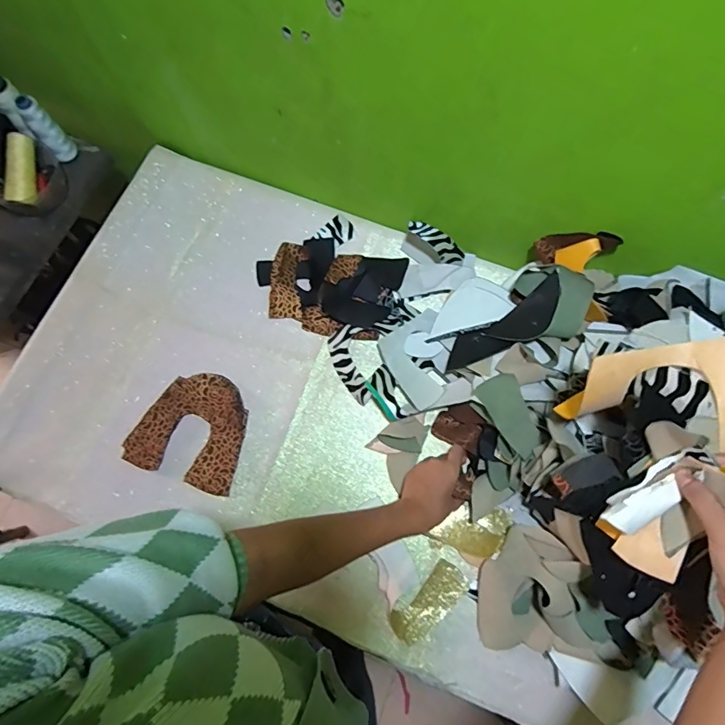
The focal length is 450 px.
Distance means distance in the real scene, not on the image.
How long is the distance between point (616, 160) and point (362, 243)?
0.38 meters

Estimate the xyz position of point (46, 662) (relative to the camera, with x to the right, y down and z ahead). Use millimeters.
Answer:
(-129, 123, 183)

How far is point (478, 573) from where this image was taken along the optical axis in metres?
0.61

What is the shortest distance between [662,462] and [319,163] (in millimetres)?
591

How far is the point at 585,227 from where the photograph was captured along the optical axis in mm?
613

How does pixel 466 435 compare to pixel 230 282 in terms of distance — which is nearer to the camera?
pixel 466 435

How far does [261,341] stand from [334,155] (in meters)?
0.30

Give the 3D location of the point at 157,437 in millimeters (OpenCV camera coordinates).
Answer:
(-296, 108, 647)

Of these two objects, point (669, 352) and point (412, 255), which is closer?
point (669, 352)

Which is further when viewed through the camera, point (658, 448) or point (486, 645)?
point (486, 645)

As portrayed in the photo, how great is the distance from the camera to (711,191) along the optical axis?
19.17 inches

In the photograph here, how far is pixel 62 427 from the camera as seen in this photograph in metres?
0.66

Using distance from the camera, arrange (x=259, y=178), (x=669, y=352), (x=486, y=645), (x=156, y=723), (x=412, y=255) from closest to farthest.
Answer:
(x=156, y=723)
(x=669, y=352)
(x=486, y=645)
(x=412, y=255)
(x=259, y=178)

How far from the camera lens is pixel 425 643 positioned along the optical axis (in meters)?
0.59

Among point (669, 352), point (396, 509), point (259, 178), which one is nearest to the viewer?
point (669, 352)

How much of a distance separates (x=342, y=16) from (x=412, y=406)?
473 millimetres

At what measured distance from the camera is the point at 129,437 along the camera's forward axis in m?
0.65

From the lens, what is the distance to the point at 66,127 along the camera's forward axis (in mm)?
905

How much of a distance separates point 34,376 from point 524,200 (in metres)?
0.76

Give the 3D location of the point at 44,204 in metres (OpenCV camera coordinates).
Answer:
(-0.535, -0.265, 0.753)

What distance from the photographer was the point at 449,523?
612mm

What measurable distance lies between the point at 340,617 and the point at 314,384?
32.0 centimetres

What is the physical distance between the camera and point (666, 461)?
406mm
